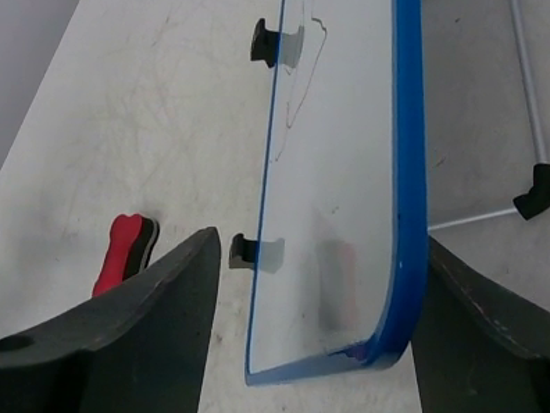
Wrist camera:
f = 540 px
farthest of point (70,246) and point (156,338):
point (70,246)
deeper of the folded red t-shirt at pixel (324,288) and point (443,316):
not visible
